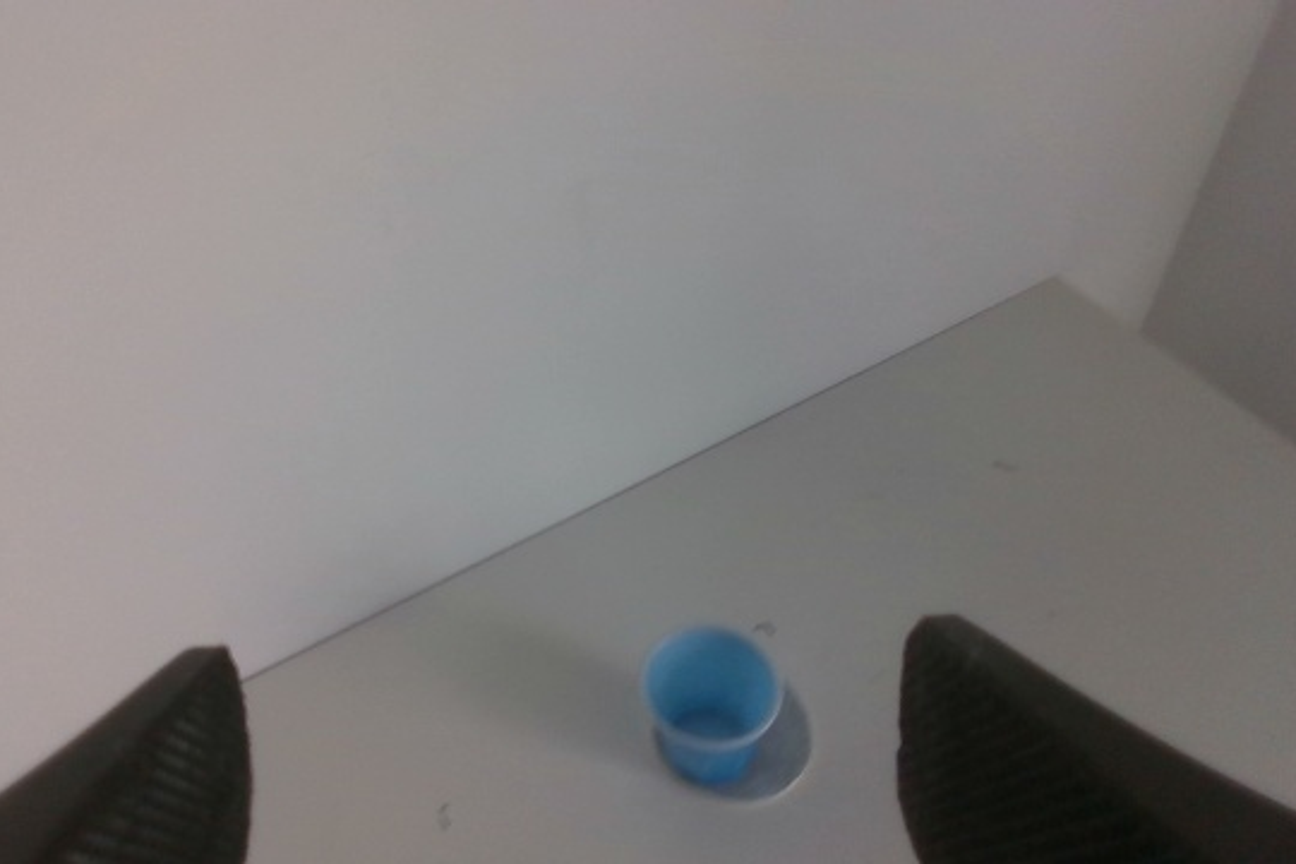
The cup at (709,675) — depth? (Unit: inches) 24.7 in.
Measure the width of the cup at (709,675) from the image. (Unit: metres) 0.073 m.
